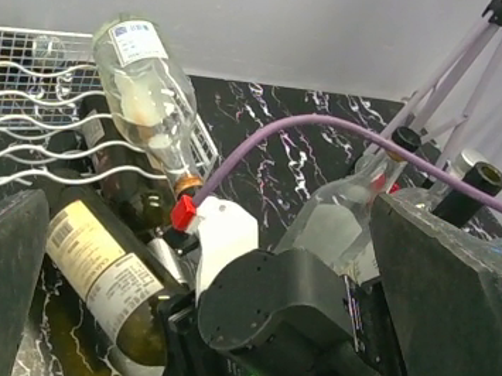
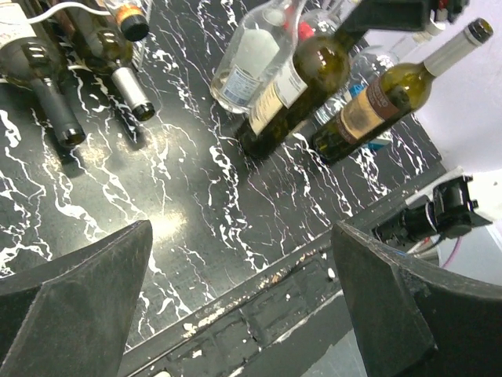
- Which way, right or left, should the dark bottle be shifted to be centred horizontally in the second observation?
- Right
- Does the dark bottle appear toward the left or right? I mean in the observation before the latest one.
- Left
